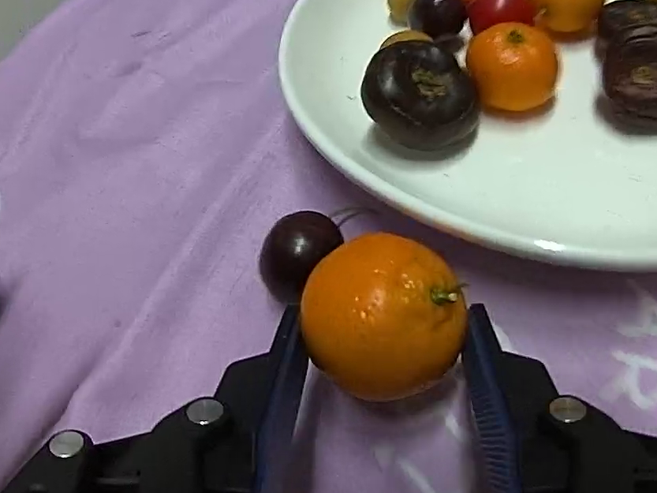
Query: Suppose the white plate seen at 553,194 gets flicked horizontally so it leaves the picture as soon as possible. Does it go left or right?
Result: right
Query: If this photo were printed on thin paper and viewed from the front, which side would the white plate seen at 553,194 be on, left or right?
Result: right
